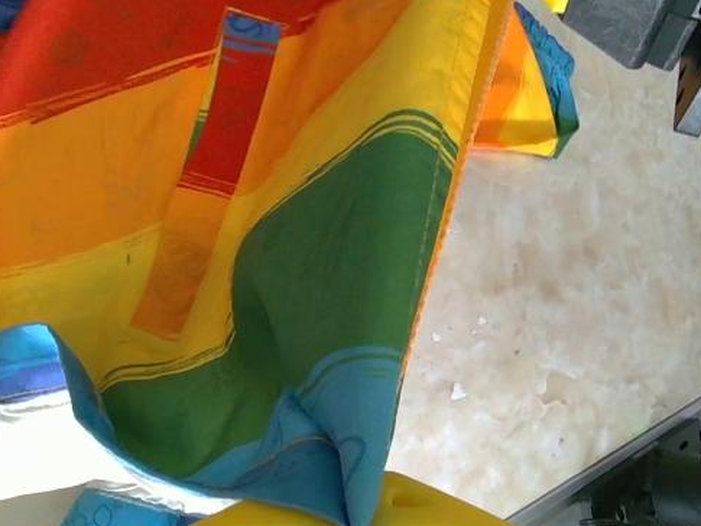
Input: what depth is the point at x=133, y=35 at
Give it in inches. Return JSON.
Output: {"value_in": 11}
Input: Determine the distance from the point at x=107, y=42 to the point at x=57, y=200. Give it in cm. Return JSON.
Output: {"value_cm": 8}
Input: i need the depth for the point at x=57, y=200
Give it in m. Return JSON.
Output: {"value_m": 0.28}
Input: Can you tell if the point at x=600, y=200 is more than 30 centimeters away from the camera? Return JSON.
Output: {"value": true}
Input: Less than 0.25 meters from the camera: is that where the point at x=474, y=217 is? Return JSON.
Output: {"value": false}
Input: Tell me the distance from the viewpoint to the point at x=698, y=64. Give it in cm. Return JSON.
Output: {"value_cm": 19}
